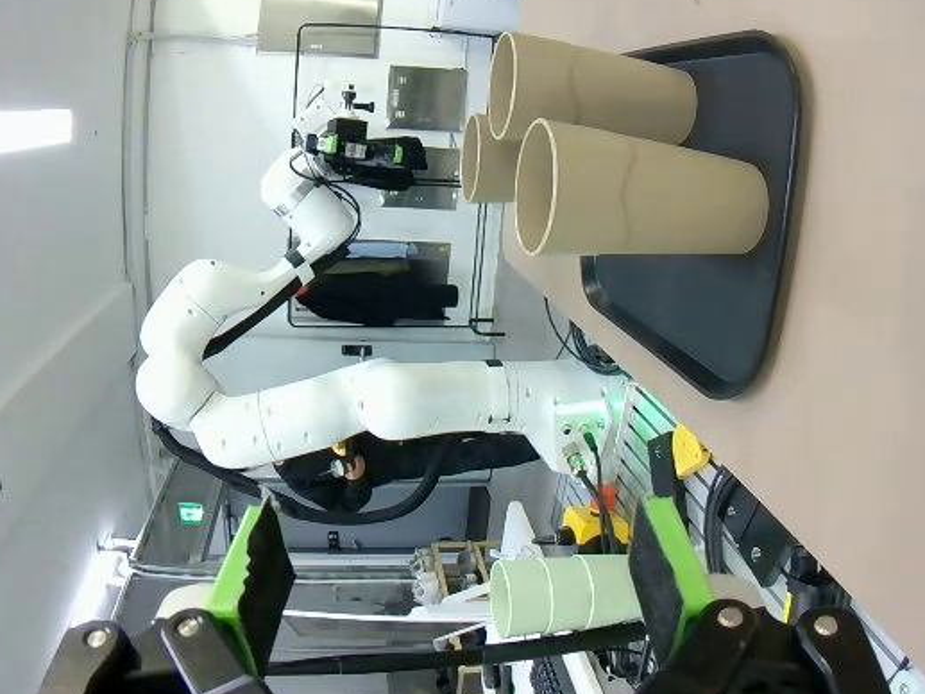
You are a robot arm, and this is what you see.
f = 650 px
**Question:** If the camera's axes are x right, y down, z forward, what are the coordinates of the cups relative to the camera, in centimeters?
**Answer:** [11.3, -7.5, 37.4]

